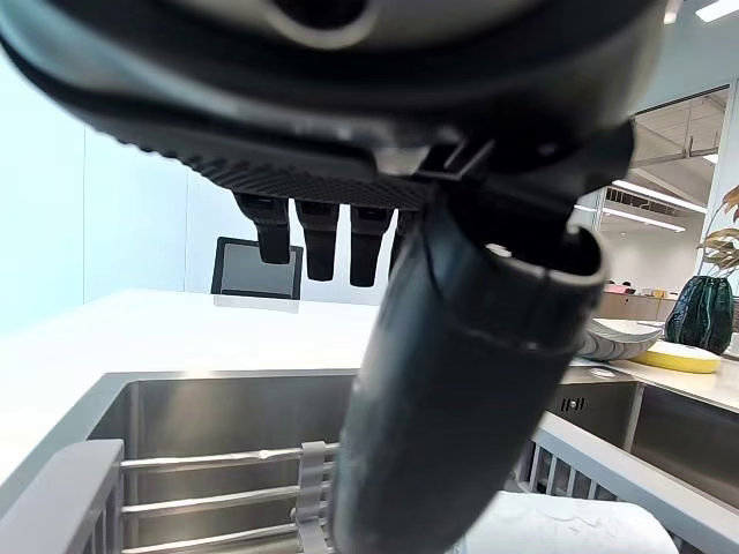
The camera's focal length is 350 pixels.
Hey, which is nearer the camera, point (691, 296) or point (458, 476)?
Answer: That would be point (458, 476).
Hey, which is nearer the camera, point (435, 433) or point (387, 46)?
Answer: That would be point (387, 46).
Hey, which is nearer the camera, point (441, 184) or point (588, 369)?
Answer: That would be point (441, 184).
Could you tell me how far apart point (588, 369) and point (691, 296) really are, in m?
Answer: ~0.531m
